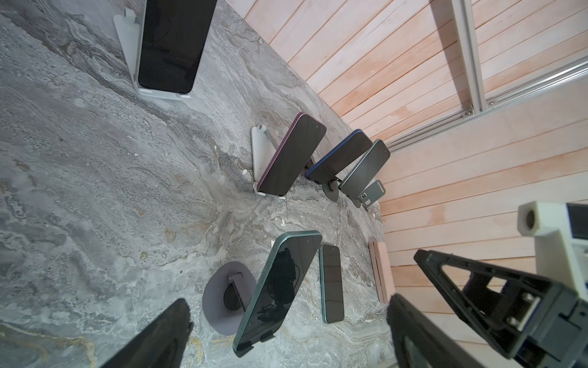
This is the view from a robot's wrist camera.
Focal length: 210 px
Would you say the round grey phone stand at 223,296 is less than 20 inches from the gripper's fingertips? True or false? true
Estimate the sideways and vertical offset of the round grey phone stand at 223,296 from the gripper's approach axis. left by 3.4 inches, down by 6.3 inches
